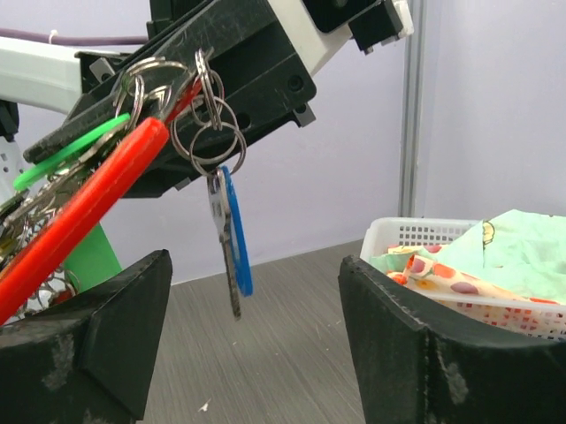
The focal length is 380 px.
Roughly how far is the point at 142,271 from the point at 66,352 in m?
0.049

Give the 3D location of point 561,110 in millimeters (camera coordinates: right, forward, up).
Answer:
(444, 635, 162)

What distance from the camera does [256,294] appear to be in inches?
27.65

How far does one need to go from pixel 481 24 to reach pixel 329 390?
0.699 metres

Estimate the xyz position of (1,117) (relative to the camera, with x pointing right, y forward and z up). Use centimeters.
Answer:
(-31.0, 40.0, 10.4)

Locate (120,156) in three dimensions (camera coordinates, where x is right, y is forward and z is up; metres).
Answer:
(-0.039, 0.089, 0.013)

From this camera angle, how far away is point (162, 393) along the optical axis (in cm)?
48.3

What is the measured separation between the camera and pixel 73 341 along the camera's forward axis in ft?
0.237

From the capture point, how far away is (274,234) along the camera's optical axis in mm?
880

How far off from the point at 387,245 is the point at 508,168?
10.70 inches

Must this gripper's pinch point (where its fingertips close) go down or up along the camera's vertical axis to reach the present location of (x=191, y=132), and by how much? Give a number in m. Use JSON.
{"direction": "up", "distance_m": 0.054}

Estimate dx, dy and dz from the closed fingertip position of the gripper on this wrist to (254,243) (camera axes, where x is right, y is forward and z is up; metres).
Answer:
(-0.054, 0.717, -0.051)

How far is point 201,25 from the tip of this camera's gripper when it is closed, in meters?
0.105

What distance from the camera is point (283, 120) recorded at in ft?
0.691

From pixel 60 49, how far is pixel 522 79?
712 mm

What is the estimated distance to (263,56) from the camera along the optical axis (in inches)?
7.36

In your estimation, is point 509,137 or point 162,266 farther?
point 509,137

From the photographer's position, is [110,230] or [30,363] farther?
[110,230]

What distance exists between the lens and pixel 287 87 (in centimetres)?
18.4

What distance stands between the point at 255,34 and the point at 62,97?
0.216 metres

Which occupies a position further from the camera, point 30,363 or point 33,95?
point 33,95

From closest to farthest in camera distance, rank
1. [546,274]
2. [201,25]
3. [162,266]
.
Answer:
[162,266] → [201,25] → [546,274]

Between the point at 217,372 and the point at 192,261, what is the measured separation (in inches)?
13.43

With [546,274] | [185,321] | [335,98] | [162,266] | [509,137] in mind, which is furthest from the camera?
[335,98]

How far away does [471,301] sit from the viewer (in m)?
0.466

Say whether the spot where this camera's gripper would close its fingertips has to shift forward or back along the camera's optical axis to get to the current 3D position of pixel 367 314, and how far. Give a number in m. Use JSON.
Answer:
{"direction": "back", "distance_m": 0.041}

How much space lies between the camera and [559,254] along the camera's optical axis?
1.945ft
